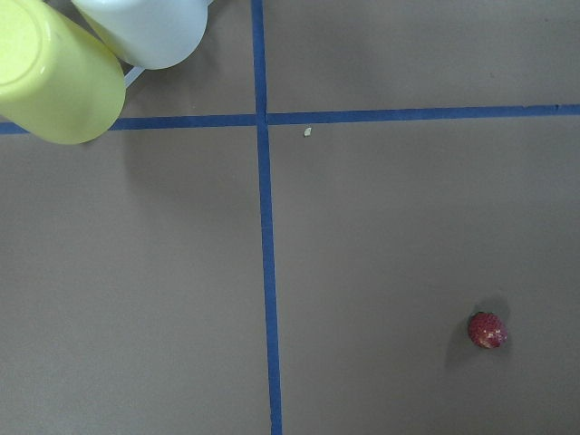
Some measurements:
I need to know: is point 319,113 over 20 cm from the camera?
Yes.

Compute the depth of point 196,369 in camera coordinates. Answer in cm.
Approximately 36.4 cm.

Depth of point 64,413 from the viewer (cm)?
Approximately 35.8 cm.

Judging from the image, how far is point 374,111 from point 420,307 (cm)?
Approximately 17.8 cm.

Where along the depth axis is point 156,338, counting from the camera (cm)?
Approximately 36.1 cm.

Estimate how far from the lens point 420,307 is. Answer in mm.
Approximately 375 mm.

